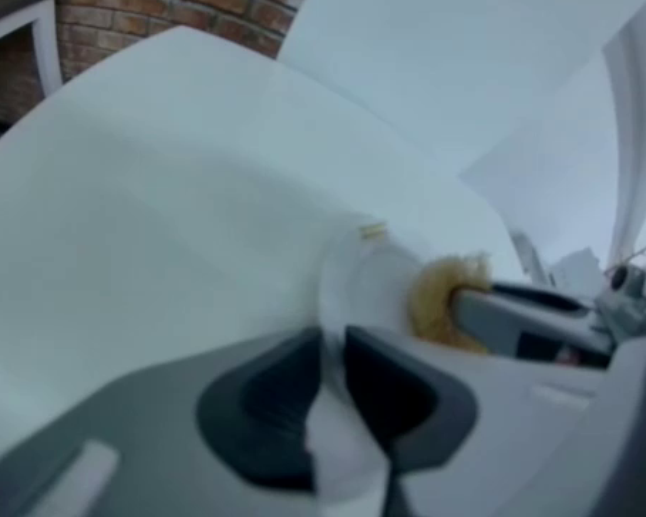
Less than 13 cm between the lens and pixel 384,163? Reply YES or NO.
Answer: NO
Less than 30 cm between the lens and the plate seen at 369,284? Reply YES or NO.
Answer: YES
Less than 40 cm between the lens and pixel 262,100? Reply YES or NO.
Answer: YES
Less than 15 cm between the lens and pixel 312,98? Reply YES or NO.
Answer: NO
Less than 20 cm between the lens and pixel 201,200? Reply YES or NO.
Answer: YES
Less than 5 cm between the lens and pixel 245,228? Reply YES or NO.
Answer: NO
